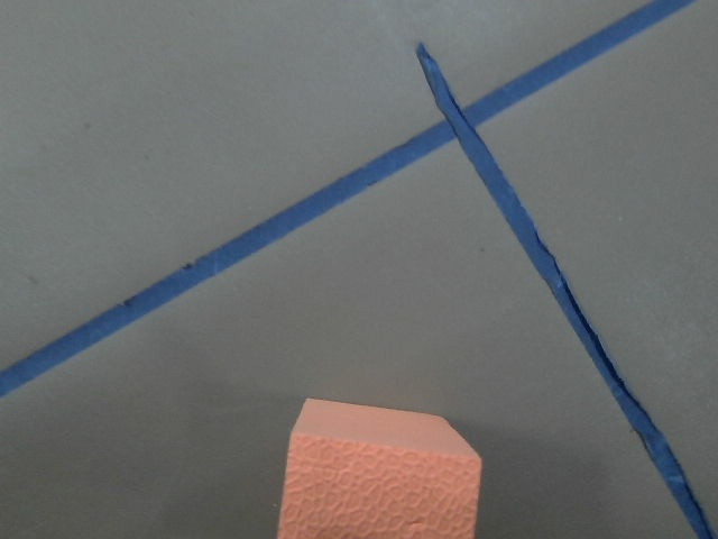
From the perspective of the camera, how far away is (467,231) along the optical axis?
9.11 inches

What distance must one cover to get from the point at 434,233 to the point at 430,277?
0.066 ft

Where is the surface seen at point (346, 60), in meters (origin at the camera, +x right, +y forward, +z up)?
(-0.006, 0.237, 0.096)

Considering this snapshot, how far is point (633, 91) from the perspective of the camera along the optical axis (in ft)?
0.780

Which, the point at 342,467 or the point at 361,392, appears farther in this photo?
the point at 361,392

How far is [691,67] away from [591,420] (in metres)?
0.167

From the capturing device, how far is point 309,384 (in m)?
0.225

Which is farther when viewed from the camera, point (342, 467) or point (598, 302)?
point (598, 302)

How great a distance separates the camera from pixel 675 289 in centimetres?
23.1

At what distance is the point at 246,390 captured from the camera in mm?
225

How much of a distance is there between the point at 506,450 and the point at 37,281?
0.216 m

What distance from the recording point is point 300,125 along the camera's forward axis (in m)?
0.234

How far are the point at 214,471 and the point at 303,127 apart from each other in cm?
15.4

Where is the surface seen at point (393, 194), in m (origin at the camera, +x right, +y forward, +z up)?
(0.015, 0.232, 0.035)

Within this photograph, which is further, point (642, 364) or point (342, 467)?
point (642, 364)

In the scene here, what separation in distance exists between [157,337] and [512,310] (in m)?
0.155

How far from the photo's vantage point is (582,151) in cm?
23.5

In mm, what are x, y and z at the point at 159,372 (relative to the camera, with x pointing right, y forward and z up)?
(-86, 225, -43)

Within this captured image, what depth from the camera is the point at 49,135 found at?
233mm

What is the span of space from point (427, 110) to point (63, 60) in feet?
0.547

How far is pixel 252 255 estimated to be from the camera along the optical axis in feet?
0.753
